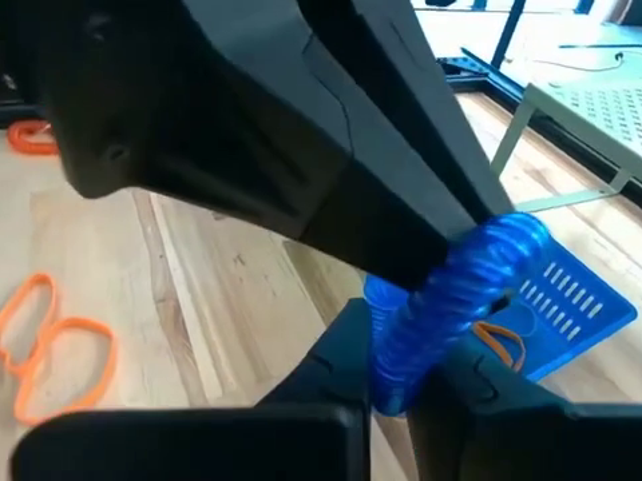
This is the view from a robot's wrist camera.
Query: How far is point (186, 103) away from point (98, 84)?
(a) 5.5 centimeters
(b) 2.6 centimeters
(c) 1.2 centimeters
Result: c
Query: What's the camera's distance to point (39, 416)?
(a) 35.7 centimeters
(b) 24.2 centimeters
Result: b
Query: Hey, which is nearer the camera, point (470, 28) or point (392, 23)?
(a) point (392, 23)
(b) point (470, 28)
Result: a
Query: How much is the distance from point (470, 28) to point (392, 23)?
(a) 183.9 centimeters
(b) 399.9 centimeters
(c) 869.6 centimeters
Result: b
